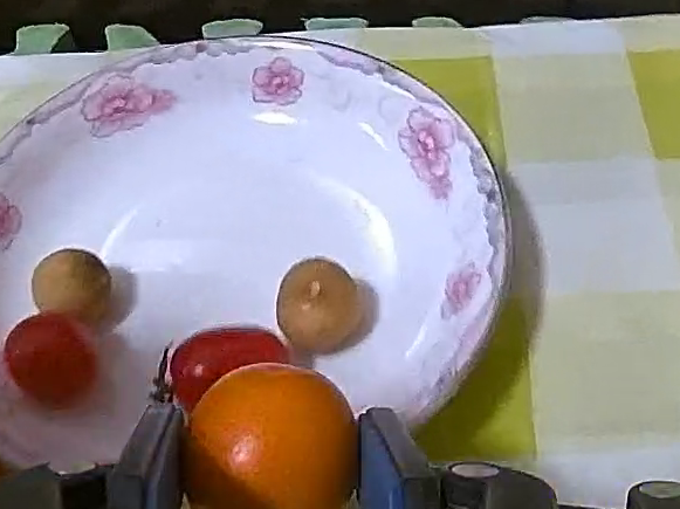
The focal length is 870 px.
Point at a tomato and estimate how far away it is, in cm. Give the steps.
Location: (47, 350)
Edge pixels: (24, 319), (80, 398)
Span in the image = sqrt((80 - 24)^2 + (398 - 319)^2) = 97 px
Physical span: about 2.9 cm
Depth = focal length * physical span / span in the image = 870 * 2.9 / 97 = 26.0 cm
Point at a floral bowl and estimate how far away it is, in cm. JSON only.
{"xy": [203, 165], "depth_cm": 31.8}
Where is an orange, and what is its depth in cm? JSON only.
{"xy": [268, 455], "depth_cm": 13.1}
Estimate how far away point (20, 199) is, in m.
0.304
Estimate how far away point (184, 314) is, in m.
0.281
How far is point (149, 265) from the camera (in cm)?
29.5
